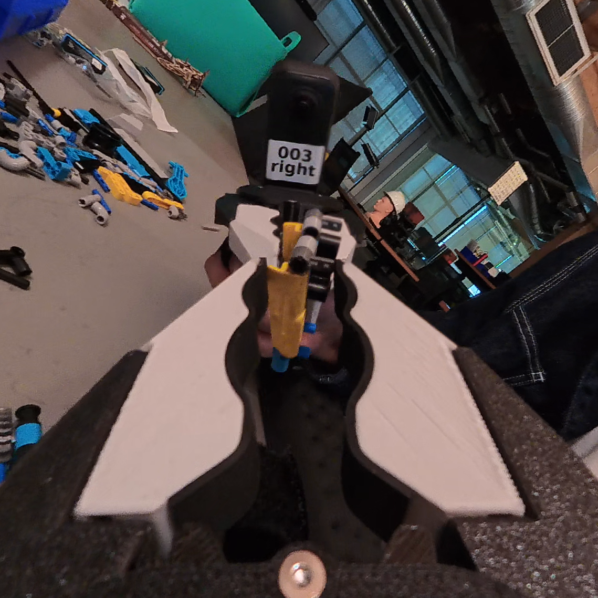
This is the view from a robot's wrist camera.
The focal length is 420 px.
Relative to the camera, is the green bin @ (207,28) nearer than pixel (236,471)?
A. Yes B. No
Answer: B.
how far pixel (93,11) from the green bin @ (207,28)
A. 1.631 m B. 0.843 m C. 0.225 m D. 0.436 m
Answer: D.
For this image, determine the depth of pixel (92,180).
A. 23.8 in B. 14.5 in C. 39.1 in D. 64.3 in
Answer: B.
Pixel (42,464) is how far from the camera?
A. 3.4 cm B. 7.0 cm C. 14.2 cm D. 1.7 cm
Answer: B.
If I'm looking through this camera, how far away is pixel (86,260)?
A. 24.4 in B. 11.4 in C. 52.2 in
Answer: B.
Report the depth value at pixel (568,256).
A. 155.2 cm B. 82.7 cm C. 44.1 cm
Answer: C.
